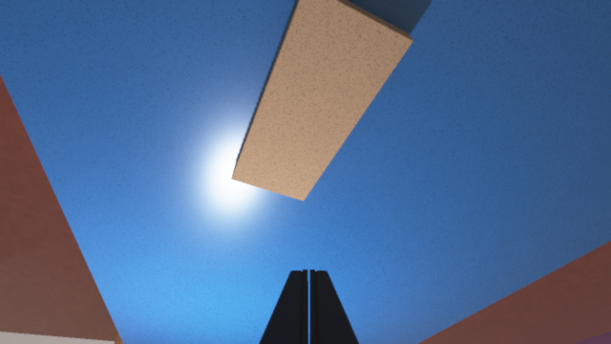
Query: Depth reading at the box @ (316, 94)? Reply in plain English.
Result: About 288 millimetres.
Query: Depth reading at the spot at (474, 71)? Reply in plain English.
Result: About 292 millimetres.
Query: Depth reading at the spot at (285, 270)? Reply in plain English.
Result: About 585 millimetres.
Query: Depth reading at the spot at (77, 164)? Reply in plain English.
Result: About 382 millimetres.
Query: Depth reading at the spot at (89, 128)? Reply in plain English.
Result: About 341 millimetres.
